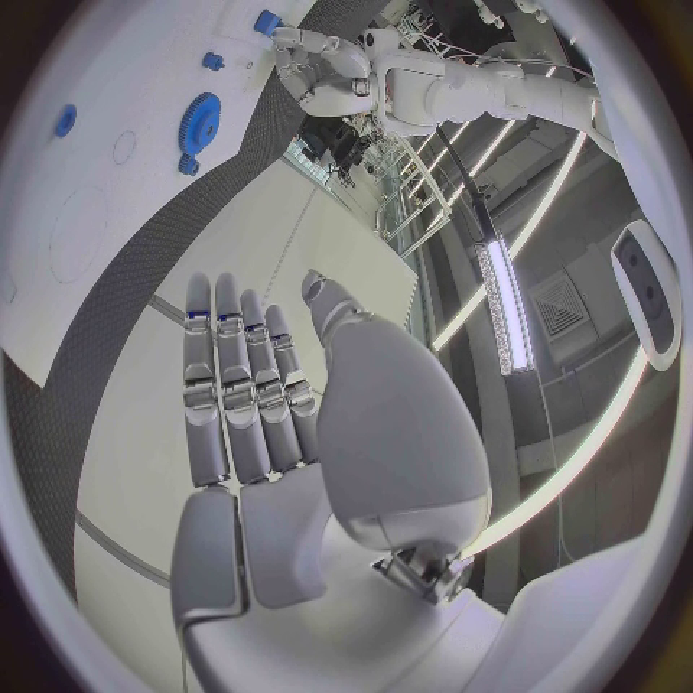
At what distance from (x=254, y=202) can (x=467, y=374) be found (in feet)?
6.941

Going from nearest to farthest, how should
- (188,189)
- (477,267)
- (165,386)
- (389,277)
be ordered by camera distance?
(188,189) < (165,386) < (389,277) < (477,267)

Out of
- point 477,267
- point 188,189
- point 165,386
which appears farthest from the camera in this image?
point 477,267

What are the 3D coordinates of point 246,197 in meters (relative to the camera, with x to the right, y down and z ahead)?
(-0.476, -0.605, 0.812)

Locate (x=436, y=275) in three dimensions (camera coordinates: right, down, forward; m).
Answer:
(1.215, -0.712, 2.209)

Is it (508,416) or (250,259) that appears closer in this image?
(250,259)

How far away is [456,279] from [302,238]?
1901 mm

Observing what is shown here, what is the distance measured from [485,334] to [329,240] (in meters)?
1.706

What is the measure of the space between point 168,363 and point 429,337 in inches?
85.37

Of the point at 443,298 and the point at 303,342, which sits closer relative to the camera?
the point at 303,342

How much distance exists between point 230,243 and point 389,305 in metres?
0.947

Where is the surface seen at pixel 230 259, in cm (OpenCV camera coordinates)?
(-53.9, -34.2, 83.4)

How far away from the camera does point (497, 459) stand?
1292 millimetres

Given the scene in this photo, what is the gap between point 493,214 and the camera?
6.142 feet

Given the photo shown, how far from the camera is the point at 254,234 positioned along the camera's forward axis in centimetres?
86.0

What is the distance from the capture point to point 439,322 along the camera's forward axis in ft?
6.814

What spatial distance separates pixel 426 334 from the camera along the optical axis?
199.5 centimetres

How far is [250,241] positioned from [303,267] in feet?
0.971

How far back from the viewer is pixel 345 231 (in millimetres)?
1032

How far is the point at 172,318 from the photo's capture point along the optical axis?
0.791 metres

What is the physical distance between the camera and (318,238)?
98.1 centimetres

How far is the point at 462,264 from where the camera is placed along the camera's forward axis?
6.437ft

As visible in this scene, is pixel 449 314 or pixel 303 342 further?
pixel 449 314
